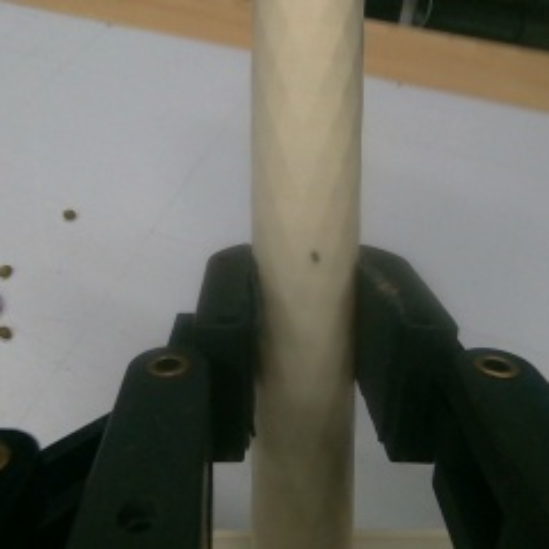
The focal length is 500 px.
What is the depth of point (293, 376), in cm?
9.2
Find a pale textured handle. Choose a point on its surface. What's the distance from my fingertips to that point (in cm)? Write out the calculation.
Where the fingertips would meet: pixel (301, 303), depth: about 11.2 cm
Pale textured handle: pixel (307, 30), depth: about 8.3 cm
Ahead = object depth - fingertip depth = 8.3 - 11.2 = -2.9 cm
Right of the fingertips: about -0.1 cm
Down from the fingertips: about -4.8 cm
Distance = sqrt(ahead^2 + right^2 + down^2) = sqrt((-2.9)^2 + (-0.1)^2 + (-4.8)^2) = 5.6 cm
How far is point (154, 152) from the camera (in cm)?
26.2
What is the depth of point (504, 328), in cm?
19.7
